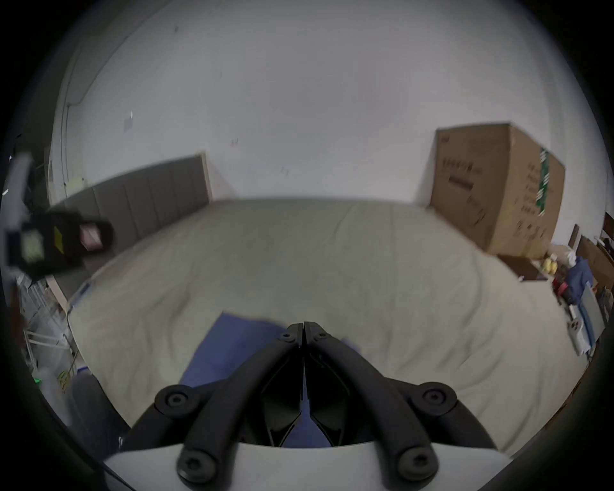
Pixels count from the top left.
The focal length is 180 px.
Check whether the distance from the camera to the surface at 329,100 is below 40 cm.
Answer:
No
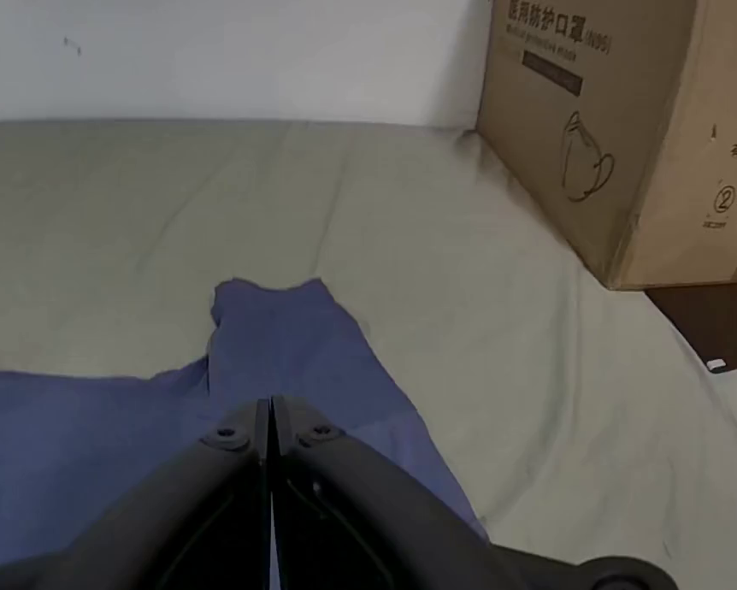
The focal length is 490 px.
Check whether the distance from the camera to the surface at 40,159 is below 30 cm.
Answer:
No
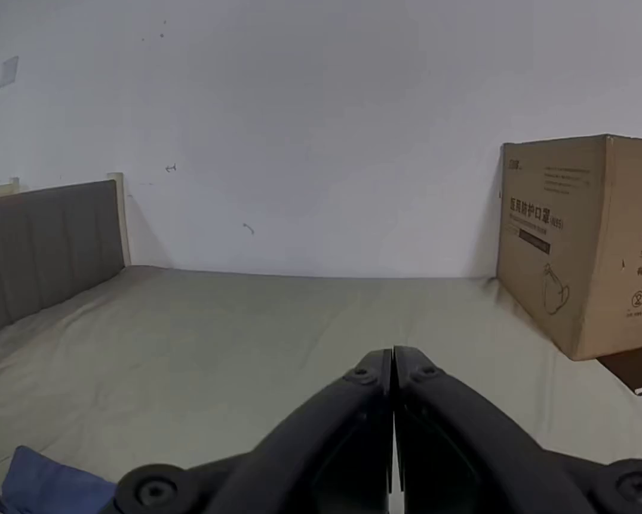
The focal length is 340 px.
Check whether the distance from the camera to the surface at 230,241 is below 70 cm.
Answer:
No
